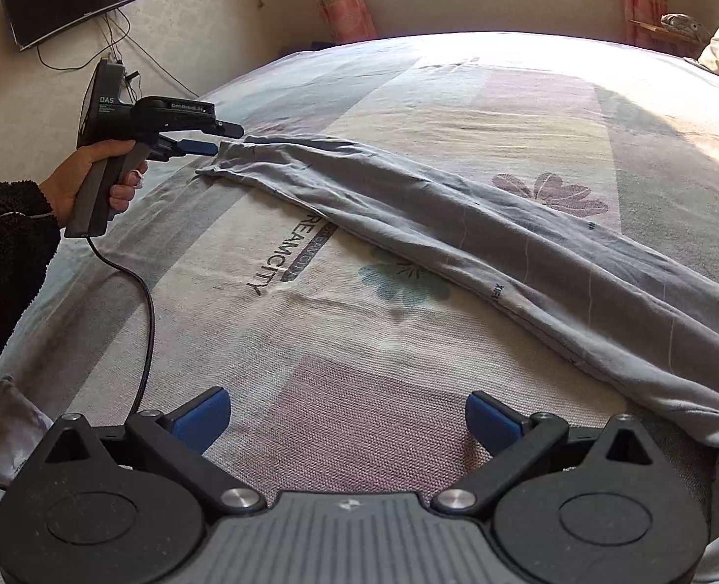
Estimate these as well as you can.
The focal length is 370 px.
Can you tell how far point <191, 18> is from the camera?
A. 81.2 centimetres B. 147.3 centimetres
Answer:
B
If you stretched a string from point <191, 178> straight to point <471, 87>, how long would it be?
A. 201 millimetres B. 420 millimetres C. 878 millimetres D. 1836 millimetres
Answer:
B
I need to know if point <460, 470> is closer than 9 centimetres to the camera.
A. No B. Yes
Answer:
A
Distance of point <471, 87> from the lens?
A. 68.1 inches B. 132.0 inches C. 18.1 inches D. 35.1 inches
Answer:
C
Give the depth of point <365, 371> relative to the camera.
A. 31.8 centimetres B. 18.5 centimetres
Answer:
B
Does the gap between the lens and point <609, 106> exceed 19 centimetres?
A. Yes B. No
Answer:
A
